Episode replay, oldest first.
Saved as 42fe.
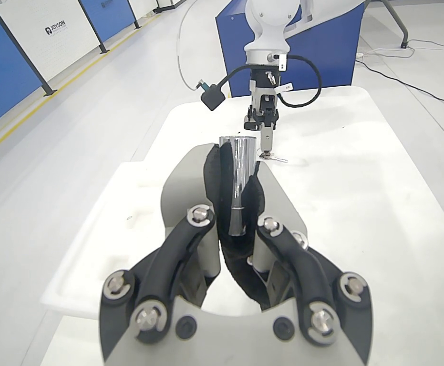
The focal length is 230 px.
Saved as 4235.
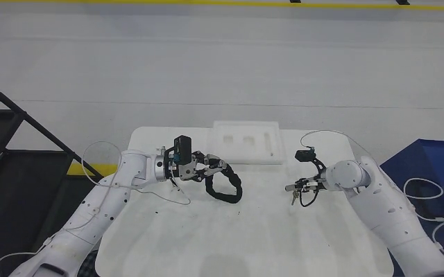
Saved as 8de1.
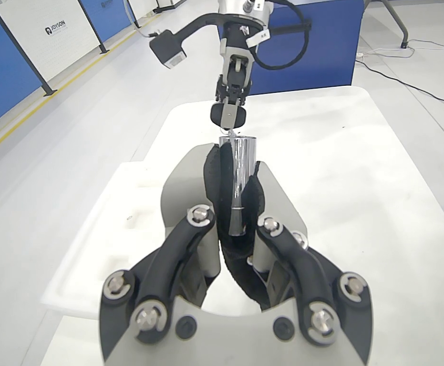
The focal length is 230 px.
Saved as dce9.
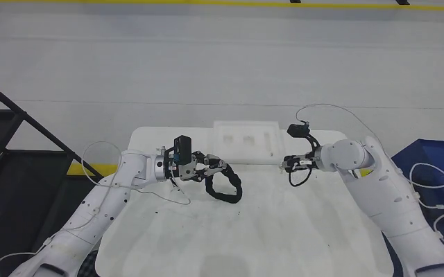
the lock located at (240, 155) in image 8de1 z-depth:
12cm
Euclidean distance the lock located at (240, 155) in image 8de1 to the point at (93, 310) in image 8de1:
33cm
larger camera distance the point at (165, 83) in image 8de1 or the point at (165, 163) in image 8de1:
The point at (165, 83) in image 8de1
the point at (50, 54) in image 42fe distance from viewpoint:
291cm
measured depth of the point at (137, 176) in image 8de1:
50cm
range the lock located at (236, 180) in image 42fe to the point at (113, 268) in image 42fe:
34cm
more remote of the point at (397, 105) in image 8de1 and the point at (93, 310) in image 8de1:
The point at (397, 105) in image 8de1
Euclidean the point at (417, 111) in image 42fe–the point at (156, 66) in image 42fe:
274cm
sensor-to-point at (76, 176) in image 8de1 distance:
162cm
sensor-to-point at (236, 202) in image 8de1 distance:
12cm
